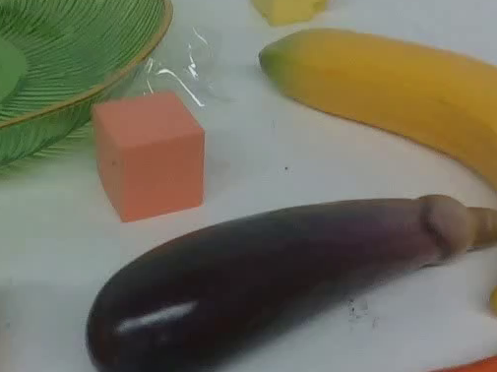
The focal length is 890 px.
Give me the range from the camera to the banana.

Approx. 14.7 inches.

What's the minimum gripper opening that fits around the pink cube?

Approx. 1.7 inches.

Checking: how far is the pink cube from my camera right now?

Approx. 13.1 inches.

